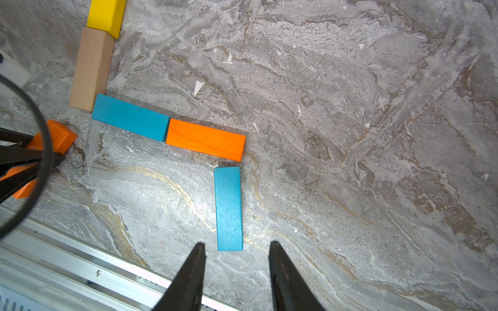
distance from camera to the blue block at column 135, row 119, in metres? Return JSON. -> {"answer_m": 0.211}
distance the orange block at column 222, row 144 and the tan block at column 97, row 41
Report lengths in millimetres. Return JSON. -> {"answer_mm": 190}
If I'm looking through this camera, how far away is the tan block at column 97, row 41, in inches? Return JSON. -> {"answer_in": 8.2}
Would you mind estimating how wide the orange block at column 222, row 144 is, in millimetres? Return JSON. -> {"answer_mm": 28}
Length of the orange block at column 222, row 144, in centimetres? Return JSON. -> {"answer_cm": 9.1}
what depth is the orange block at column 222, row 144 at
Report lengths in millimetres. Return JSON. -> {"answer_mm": 201}
